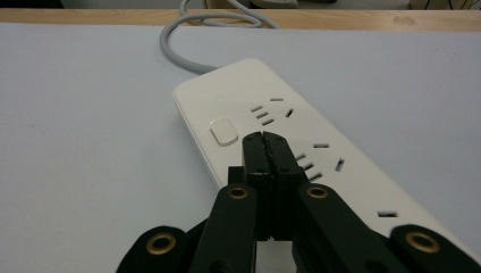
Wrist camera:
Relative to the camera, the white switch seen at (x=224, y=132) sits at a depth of 136 mm.
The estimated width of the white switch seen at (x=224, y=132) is 12 mm.
